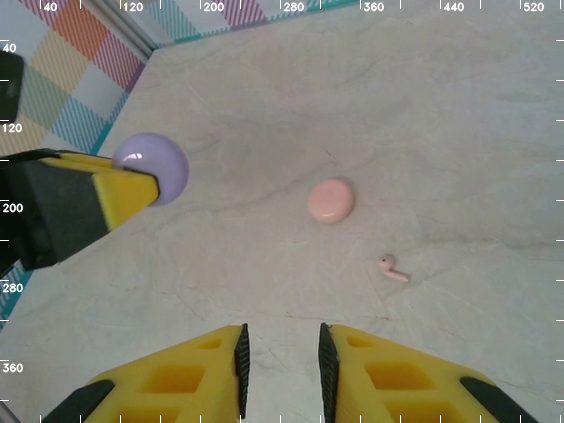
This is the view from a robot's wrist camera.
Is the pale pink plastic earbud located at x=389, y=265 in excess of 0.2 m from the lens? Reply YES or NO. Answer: YES.
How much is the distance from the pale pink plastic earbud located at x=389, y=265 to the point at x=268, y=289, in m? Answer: 0.133 m.
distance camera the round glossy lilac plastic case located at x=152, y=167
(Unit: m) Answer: 0.222 m.
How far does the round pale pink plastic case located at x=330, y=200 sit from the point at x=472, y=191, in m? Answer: 0.133 m.
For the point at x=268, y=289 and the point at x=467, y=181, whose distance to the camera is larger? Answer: The point at x=268, y=289.
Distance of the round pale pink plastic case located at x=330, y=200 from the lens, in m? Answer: 0.364 m.
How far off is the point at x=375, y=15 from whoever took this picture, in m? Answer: 0.479 m.
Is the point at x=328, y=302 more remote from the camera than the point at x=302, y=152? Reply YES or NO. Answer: NO.
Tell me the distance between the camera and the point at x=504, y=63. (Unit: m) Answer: 0.355 m.
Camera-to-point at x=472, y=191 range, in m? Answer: 0.317 m.
